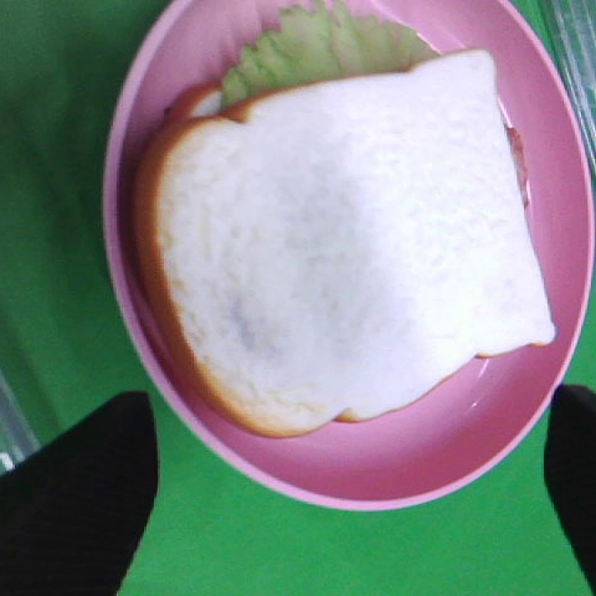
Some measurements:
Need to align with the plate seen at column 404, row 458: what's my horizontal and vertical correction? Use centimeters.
The move is 2 centimeters right and 8 centimeters down.

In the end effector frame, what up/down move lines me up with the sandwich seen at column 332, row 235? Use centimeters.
Offset is 2 centimeters up.

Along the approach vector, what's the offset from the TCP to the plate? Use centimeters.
About 10 centimeters, forward only.

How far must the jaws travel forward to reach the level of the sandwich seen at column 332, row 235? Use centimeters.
I'd say 7 centimeters.

